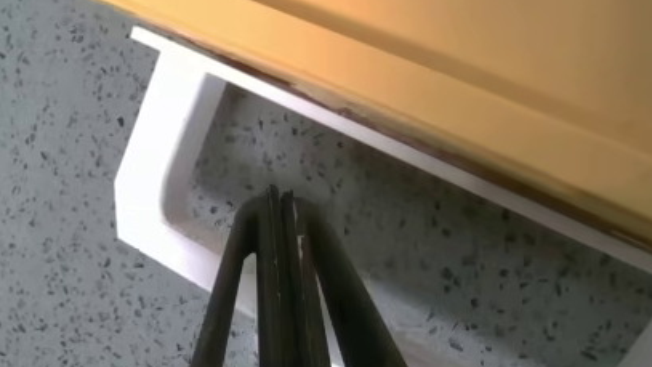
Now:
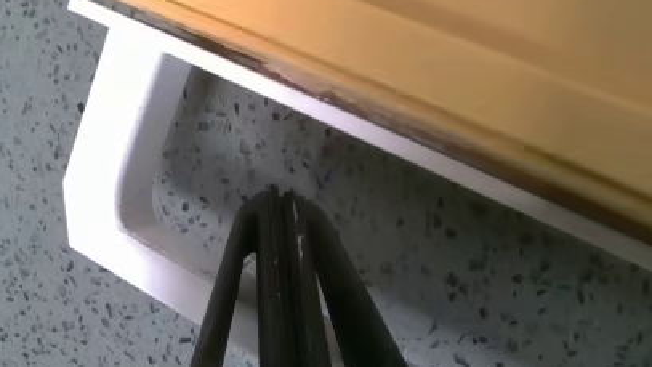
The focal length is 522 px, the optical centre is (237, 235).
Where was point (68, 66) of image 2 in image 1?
[110, 85]
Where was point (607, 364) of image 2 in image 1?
[581, 348]
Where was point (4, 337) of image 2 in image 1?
[43, 327]
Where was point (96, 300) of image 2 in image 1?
[130, 293]
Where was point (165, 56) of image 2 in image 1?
[208, 76]
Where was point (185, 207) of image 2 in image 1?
[213, 210]
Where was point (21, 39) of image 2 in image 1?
[69, 61]
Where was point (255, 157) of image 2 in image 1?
[276, 167]
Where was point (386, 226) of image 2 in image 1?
[390, 227]
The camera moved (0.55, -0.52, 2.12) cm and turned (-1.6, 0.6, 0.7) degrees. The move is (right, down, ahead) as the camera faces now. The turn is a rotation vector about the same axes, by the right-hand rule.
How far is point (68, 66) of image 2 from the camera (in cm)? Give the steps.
Same point in image 1: (110, 85)
Lens distortion: small
Without the rotation = (110, 85) rotated by (1.6, -0.6, -0.7) degrees = (101, 70)
Disparity in x = 101 - 68 = 33 px
Pixels from centre = 101 - 237 = -136 px
Depth = (focal length * move right - pixels from centre * move ahead) / disparity = (522 * 0.55 - (-136) * 2.12) / 33 = (287.1 - (-288.32)) / 33 = 575.42 / 33 = 17.4 cm
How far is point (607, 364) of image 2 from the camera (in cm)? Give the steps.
Same point in image 1: (581, 348)
Lens distortion: small
Without the rotation = (581, 348) rotated by (1.6, -0.6, -0.7) degrees = (573, 328)
Disparity in y = 328 - 364 = -36 px
Pixels from centre = 328 - 235 = 93 px
Depth = (focal length * move down - pixels from centre * move ahead) / disparity = (522 * (-0.52) - 93 * 2.12) / (-36) = (-271.44 - 197.16) / (-36) = -468.6 / (-36) = 13.0 cm
